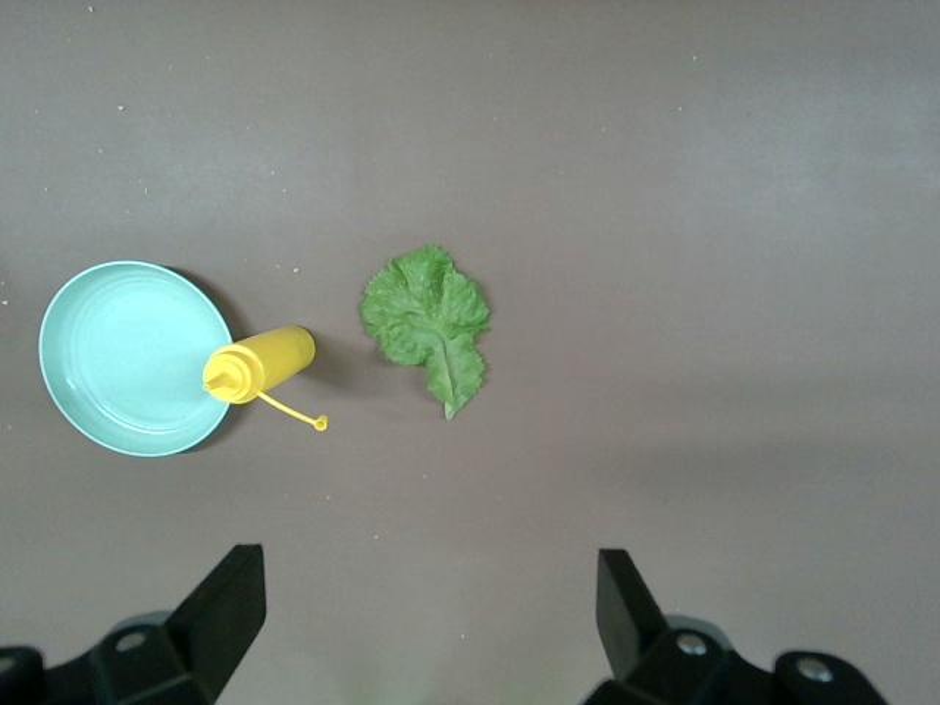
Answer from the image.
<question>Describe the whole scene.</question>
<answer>A light turquoise plate, a yellow squeeze bottle and a green leaf sit on a plain grayish-brown surface. The bottle lies at the right edge of the plate, with the leaf farther to the right. Two black gripper fingers reach in from the bottom of the view.</answer>
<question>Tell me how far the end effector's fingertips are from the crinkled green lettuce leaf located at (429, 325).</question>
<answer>405 mm</answer>
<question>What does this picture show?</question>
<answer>It shows a robot gripper's view of a plate, a yellow squeeze bottle and a leafy green on a plain surface.</answer>
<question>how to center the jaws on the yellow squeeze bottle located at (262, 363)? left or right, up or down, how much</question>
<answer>left 152 mm and up 20 mm</answer>
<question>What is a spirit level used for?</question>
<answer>A spirit level is used to check whether a surface is perfectly horizontal or vertical.</answer>
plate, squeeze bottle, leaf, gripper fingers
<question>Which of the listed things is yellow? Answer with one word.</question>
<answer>Bottle</answer>
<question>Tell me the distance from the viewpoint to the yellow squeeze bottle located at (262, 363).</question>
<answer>444 mm</answer>
